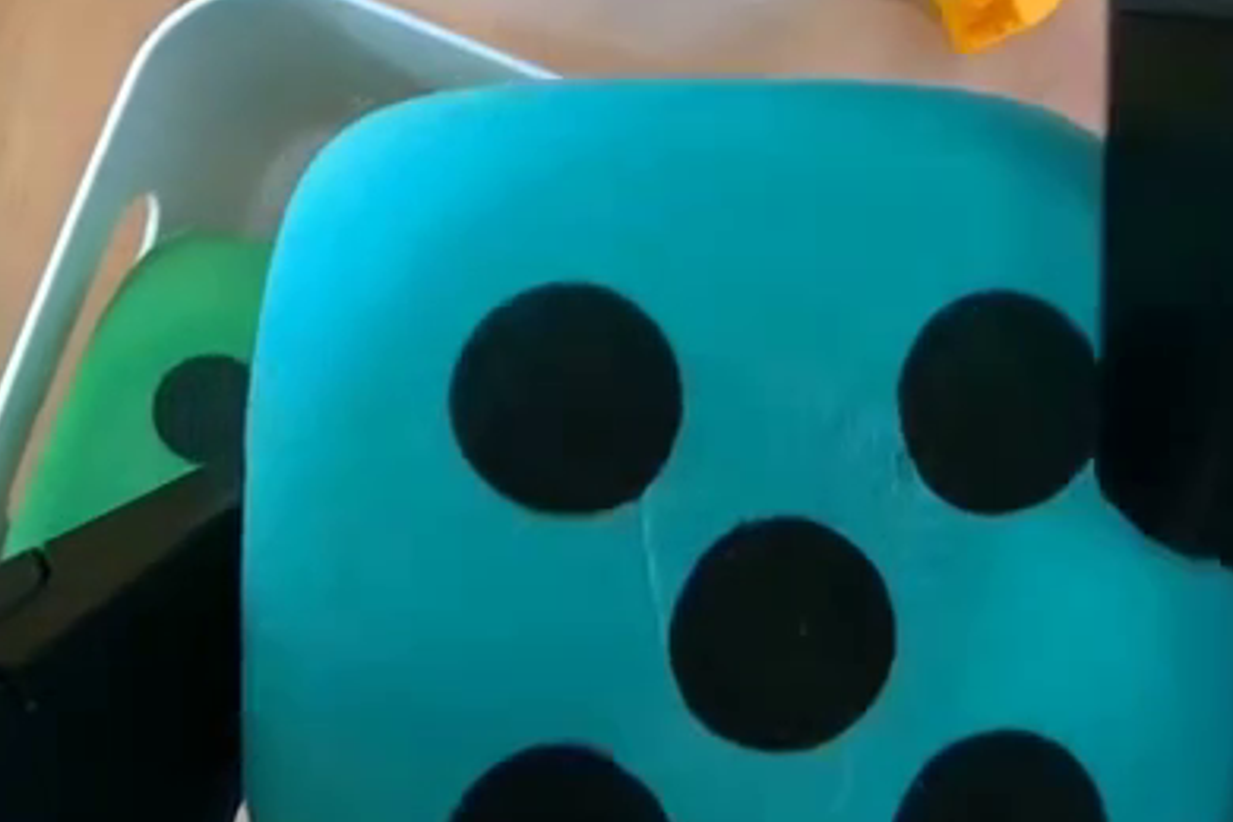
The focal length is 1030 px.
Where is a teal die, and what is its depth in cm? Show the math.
Location: (757, 526)
Edge pixels: (251, 460), (1092, 460)
Size in pixels = 1092 - 251 = 841 px
True size ≈ 6.2 cm
Depth = focal length * true size / size in pixels = 1030 * 6.2 / 841 = 7.6 cm
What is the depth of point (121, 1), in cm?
22.9
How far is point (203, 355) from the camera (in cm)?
15.4
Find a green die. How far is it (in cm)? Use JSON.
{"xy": [159, 412], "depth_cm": 15.2}
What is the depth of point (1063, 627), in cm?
7.6
